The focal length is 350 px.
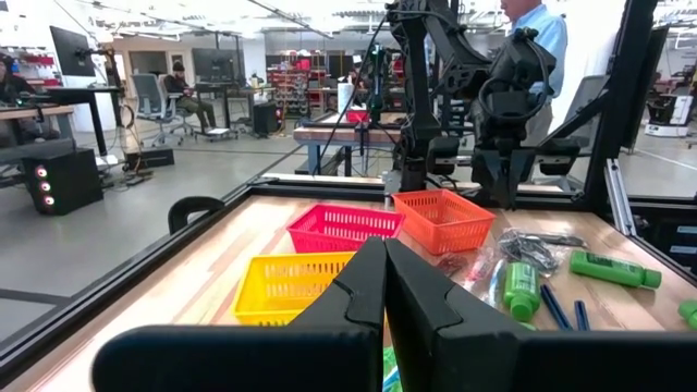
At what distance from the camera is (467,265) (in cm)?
52.7

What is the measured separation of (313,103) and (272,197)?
425.6cm

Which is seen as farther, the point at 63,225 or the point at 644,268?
the point at 63,225

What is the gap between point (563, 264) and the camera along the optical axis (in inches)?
20.90

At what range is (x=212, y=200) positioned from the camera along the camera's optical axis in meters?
0.688

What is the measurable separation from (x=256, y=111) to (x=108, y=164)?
188.7 centimetres

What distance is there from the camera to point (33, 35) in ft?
11.128

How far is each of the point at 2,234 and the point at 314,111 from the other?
3.425 metres

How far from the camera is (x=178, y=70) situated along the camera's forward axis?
4.582 meters

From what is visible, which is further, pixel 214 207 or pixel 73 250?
pixel 73 250

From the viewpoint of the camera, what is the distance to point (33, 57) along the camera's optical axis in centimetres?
338.9

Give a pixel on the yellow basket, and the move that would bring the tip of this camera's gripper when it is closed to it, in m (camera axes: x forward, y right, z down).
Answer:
(285, 285), offset (0.329, -0.091, 0.089)

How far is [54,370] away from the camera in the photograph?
33.6 centimetres

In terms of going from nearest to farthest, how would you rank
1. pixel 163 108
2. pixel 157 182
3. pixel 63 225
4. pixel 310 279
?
pixel 310 279, pixel 63 225, pixel 157 182, pixel 163 108

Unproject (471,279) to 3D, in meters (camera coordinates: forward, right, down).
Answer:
(0.484, 0.166, 0.111)

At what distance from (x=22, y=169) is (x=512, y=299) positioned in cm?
400.4

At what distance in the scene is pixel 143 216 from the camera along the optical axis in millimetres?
3079

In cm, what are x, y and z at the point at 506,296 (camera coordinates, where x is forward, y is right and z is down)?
(42.5, 18.9, 11.9)
